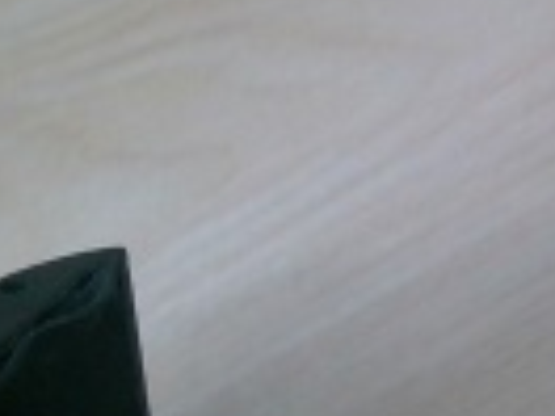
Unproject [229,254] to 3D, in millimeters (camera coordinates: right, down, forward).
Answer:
(-7, 7, 145)

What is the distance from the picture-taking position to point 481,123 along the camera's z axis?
0.145 meters

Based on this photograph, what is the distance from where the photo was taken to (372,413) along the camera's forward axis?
0.128 m

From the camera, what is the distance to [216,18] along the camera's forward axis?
166mm

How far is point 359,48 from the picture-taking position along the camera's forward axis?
15.7cm

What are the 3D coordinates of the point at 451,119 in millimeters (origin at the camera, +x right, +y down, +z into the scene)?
(28, -14, 146)

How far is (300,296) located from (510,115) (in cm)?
4.4

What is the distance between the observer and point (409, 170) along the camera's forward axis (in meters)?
0.144

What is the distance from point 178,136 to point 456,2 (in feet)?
0.170

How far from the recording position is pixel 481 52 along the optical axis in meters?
0.151

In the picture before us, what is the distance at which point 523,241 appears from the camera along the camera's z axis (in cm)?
13.4

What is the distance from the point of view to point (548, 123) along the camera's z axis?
0.465 feet

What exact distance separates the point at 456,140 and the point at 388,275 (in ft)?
0.082

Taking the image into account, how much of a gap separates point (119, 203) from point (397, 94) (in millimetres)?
47

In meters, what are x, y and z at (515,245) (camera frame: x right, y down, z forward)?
(0.036, 0.006, 0.134)

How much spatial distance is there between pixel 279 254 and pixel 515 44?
0.053m

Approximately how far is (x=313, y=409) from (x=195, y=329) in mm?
22

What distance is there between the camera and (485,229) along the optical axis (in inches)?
5.37
